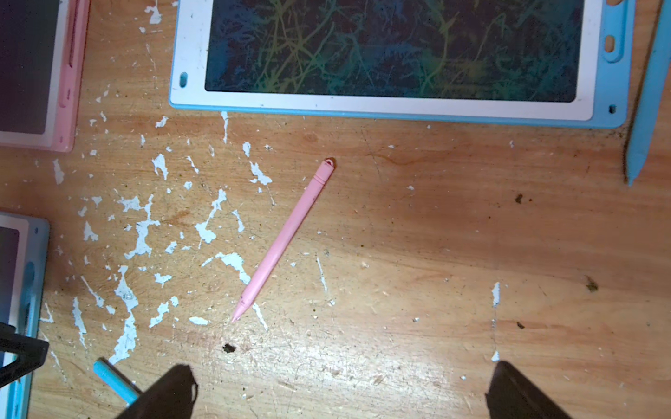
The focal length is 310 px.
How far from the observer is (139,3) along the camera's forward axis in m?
0.243

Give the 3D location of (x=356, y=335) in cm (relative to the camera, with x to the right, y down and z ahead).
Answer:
(1.3, 7.3, 19.5)

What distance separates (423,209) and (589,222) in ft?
0.289

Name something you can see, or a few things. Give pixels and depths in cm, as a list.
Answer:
- pink stylus (283,242): 20.6 cm
- blue-edged tablet (388,18): 19.3 cm
- blue stylus (113,377): 23.7 cm

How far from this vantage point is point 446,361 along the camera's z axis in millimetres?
182

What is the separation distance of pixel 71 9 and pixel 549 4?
348mm

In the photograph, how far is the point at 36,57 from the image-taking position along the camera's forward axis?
10.30 inches

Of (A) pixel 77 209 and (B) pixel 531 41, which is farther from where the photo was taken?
(A) pixel 77 209

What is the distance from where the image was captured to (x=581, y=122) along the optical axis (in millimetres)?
167

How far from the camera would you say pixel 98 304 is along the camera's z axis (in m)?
0.243

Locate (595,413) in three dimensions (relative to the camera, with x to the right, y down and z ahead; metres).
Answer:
(0.138, 0.101, 0.164)

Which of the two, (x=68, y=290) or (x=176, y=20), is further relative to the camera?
(x=68, y=290)

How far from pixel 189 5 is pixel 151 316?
21.2cm

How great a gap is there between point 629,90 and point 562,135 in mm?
40

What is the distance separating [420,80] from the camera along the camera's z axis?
188 millimetres

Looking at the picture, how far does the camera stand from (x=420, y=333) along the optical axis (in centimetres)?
18.6

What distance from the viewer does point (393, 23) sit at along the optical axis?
0.630ft

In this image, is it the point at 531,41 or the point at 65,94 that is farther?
the point at 65,94
